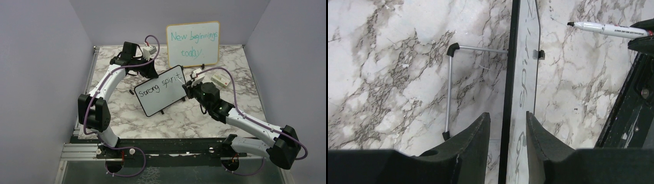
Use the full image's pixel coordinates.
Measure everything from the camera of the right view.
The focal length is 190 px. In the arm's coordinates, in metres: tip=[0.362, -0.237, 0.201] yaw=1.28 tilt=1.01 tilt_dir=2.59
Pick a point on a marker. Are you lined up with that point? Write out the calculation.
Marker: at (606, 28)
Spot straight below the gripper: (507, 116)
Error right in the image ≈ 0.090 m
Error up in the image ≈ 0.079 m
Image right, in the arm's axes = (cos(yaw), sin(yaw)) = (cos(1.28), sin(1.28)) = (0.287, 0.958)
Image up, in the arm's axes = (-sin(yaw), cos(yaw)) = (-0.958, 0.287)
Move = error right * image right + error up * image up = 0.090 * (0.287, 0.958) + 0.079 * (-0.958, 0.287) = (-0.050, 0.109) m
New position = tip + move = (0.362, -0.237) + (-0.050, 0.109) = (0.312, -0.128) m
Distance to move = sqrt((-0.050)^2 + 0.109^2) = 0.120 m
Lined up (within 0.02 m)? 0.120 >= 0.02, so no
